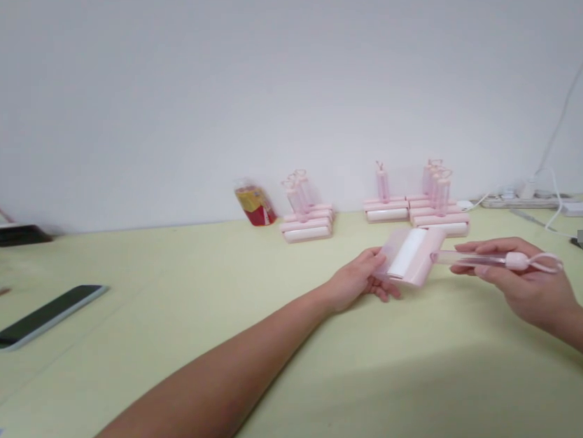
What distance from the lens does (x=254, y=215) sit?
2.380 feet

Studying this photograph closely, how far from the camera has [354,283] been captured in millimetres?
289

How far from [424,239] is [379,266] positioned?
0.082 m

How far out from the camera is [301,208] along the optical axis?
558mm

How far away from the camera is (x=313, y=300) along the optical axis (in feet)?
0.971

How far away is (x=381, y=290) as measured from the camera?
0.332 m

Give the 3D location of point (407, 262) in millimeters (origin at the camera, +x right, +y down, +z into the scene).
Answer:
(153, 78, 275)

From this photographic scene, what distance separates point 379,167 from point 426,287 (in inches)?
14.56

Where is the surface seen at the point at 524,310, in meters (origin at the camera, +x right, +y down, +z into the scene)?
(0.207, 0.111, 0.150)

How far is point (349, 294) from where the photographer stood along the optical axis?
290 mm

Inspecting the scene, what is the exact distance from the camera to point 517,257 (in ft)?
0.547

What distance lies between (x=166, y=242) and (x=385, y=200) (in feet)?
1.947

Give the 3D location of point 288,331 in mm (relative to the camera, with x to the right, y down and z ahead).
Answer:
(-4, 178, 277)

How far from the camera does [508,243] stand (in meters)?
0.179

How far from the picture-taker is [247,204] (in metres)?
0.703
